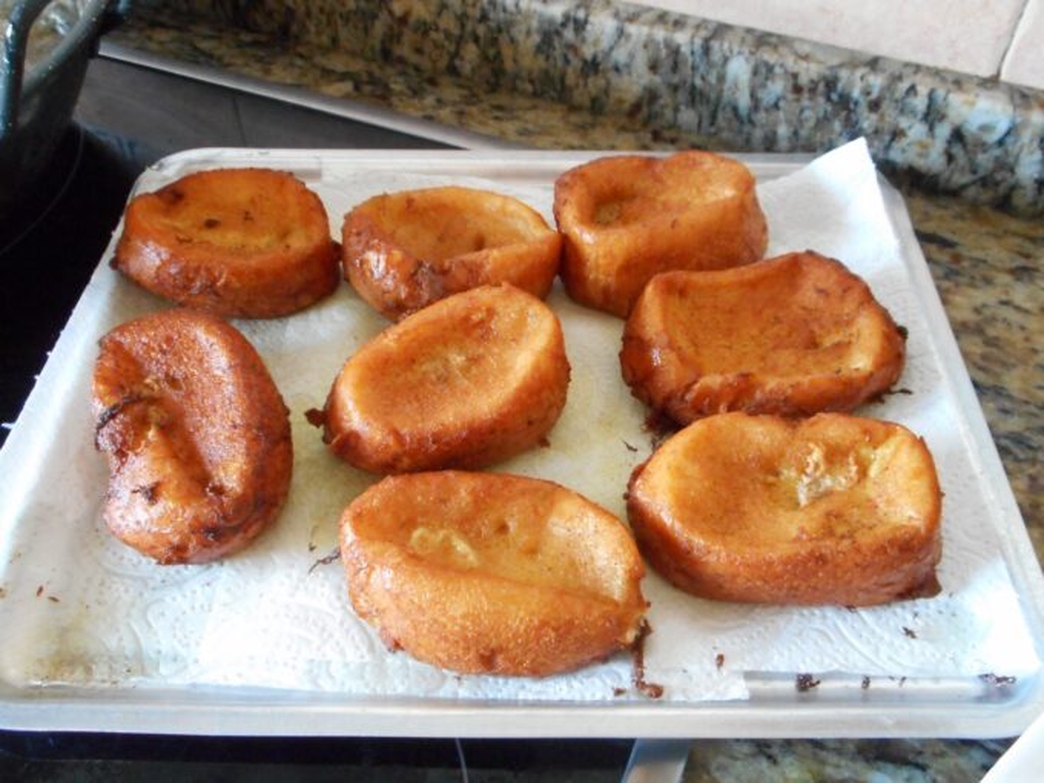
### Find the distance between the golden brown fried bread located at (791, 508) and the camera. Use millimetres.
508 mm

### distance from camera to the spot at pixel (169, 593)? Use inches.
19.9 in

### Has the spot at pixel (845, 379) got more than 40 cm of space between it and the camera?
yes

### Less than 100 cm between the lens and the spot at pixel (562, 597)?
yes

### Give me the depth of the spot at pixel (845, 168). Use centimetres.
63.3 cm

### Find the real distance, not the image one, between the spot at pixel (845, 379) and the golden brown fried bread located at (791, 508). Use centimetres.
5.6 cm

